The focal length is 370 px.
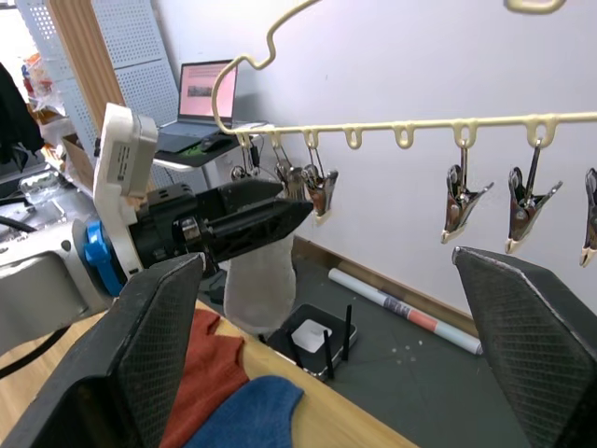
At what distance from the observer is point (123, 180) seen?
7.42 inches

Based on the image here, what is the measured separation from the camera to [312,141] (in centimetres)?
25.2

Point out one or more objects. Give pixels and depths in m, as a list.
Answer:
- light grey sock (261, 285): 0.331 m

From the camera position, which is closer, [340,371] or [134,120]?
[134,120]

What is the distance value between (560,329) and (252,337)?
1.270ft

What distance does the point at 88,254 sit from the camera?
0.205 meters

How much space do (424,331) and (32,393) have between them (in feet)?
3.349

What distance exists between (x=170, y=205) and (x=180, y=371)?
5.78 inches

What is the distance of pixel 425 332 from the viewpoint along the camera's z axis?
113.1 cm

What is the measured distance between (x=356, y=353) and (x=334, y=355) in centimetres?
9.1

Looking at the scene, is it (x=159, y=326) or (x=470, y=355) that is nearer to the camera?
(x=159, y=326)

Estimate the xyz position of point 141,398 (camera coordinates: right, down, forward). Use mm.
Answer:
(-28, 32, 64)

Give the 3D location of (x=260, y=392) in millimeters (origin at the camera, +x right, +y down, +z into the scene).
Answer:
(-38, 167, 354)

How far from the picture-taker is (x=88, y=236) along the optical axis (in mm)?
216

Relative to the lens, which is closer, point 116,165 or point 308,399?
point 116,165

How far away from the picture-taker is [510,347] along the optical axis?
3.09 inches

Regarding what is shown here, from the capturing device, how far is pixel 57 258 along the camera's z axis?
0.202 meters

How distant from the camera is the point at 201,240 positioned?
0.210 meters
